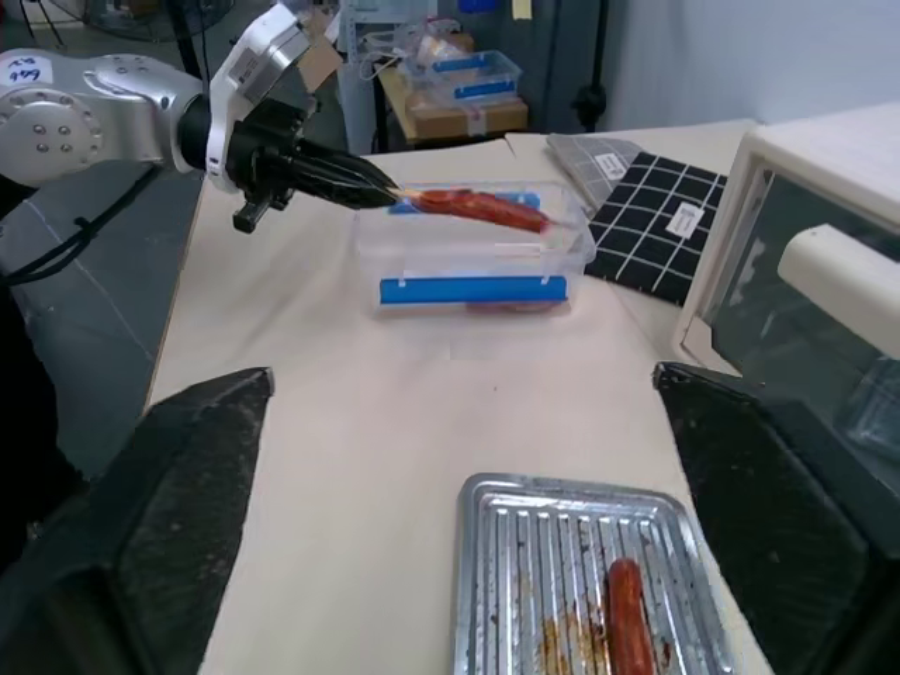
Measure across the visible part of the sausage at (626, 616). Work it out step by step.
Physical span ≈ 1.7 cm
Opposite edges: (609, 617), (643, 616)
Span in the image = √((643 - 609)² + (617 - 616)²) = 34 px
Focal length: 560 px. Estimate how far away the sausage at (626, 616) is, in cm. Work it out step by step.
Distance = focal length · physical span / span in the image = 560 · 1.7 / 34 = 28.0 cm
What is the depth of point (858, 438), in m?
0.310
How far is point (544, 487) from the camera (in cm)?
34.7
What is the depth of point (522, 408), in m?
0.410
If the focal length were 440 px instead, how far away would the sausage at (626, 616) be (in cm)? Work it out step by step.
Distance = focal length · physical span / span in the image = 440 · 1.7 / 34 = 22.0 cm
